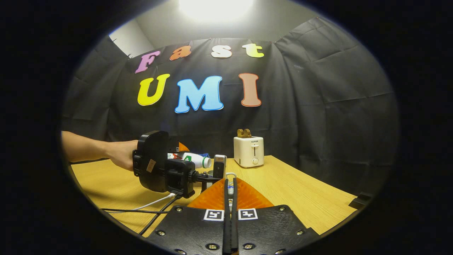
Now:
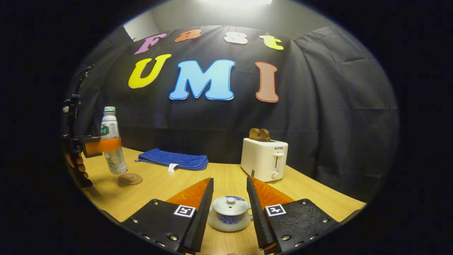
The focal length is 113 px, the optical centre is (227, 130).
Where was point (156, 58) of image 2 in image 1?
[157, 77]
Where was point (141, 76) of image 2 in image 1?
[148, 95]
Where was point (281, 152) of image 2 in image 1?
[257, 144]
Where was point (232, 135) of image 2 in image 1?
[226, 136]
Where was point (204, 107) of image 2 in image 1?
[202, 116]
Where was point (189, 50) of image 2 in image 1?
[183, 69]
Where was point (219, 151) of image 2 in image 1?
[218, 149]
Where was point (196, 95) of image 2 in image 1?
[195, 108]
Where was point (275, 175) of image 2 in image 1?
[255, 161]
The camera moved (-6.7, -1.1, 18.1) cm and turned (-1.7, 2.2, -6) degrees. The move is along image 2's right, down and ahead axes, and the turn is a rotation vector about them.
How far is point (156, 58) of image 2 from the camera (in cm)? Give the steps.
Same point in image 1: (157, 77)
Lens distortion: too large to triangulate
Depth ≈ 52.8 cm
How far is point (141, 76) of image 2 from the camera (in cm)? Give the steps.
Same point in image 1: (148, 95)
Lens distortion: too large to triangulate
Depth ≈ 50.6 cm
